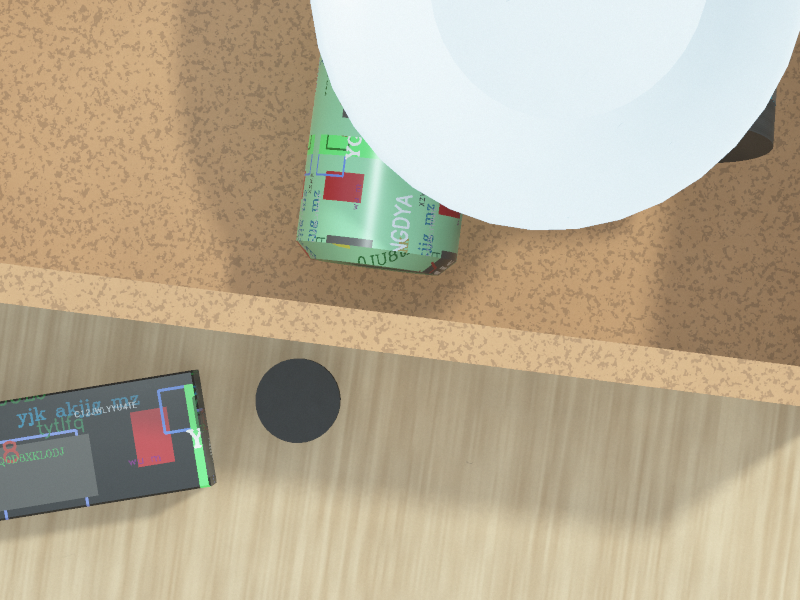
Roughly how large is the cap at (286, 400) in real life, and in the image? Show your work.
Actual span ≈ 3.3 cm
Endpoints: (255, 400), (340, 400)
Apparent span = 340 − 255 = 85 px
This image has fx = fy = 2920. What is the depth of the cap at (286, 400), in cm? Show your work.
Distance from the camera = focal length × actual span / apparent span = 2920 × 3.3 / 85 = 113.4 cm
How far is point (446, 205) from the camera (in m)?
1.041
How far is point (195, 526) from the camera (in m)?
1.139
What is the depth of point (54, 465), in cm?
110.4
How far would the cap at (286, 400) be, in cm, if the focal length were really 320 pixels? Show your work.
Distance from the camera = focal length × actual span / apparent span = 320 × 3.3 / 85 = 12.4 cm
